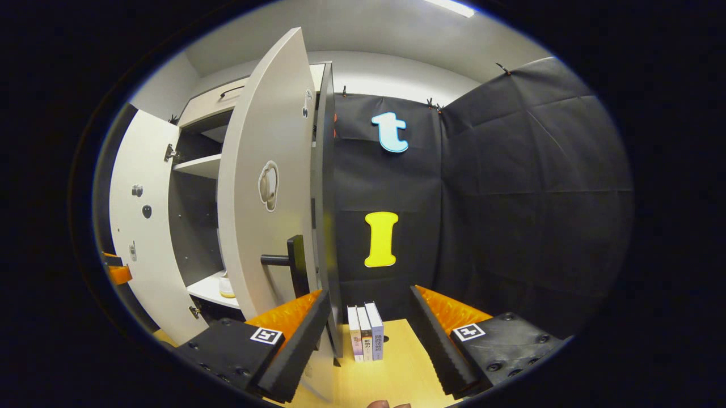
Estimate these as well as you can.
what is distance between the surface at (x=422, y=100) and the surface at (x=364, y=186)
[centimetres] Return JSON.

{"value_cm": 84.8}

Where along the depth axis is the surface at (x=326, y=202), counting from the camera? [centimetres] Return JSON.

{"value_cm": 41.4}

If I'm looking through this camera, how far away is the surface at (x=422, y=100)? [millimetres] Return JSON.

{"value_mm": 1021}

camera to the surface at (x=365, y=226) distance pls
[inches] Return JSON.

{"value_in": 37.1}

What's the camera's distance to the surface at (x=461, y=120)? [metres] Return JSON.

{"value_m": 0.779}

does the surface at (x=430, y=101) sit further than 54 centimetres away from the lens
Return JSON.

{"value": true}

